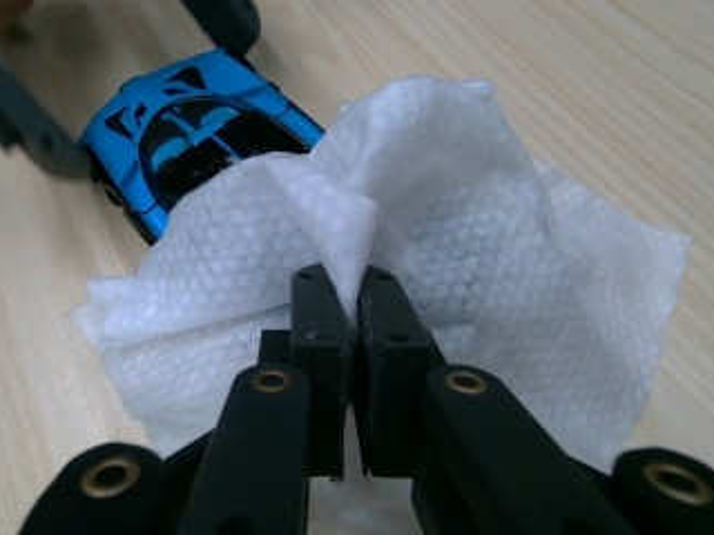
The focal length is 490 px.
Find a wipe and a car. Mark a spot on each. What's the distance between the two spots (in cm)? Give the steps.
Wipe: pixel (536, 273), depth ≈ 10.2 cm
Car: pixel (199, 117), depth ≈ 15.7 cm
Offset across the image ≈ 9.6 cm
Depth offset = 15.7 - 10.2 = 5.5 cm
Straight-line distance = sqrt(offset across the image^2 + depth offset^2) = sqrt(9.6^2 + 5.5^2) = 11.1 cm
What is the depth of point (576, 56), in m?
0.187
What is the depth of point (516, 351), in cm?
10.7
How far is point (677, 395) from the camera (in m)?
0.127
